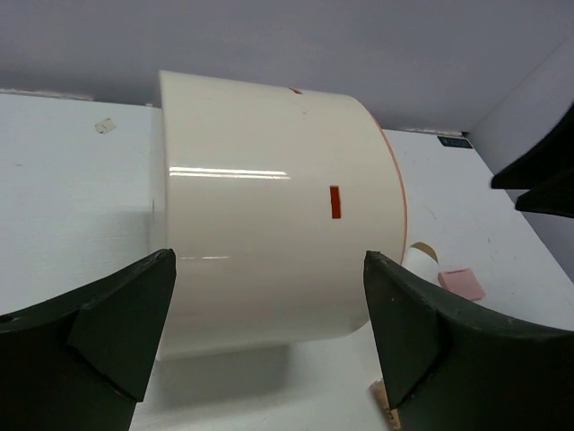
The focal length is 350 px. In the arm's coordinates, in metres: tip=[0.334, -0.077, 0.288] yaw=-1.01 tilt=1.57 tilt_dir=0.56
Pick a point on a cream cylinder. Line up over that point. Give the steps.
Cream cylinder: at (278, 184)
Where the gripper would land: (178, 398)
Error right in the image ≈ 0.014 m
Error up in the image ≈ 0.076 m
Image right, in the arm's axes = (cos(yaw), sin(yaw)) = (cos(-1.01), sin(-1.01)) = (0.532, -0.847)
Image up, in the arm's axes = (-sin(yaw), cos(yaw)) = (0.847, 0.532)
Move = error right × image right + error up × image up = 0.014 × (0.532, -0.847) + 0.076 × (0.847, 0.532) = (0.072, 0.029) m
Goal = tip + move = (0.334, -0.077) + (0.072, 0.029) = (0.406, -0.048) m
Distance to move = √(0.072² + 0.029²) = 0.078 m
Lined up already (within 0.02 m)? 0.078 ≥ 0.02, so no
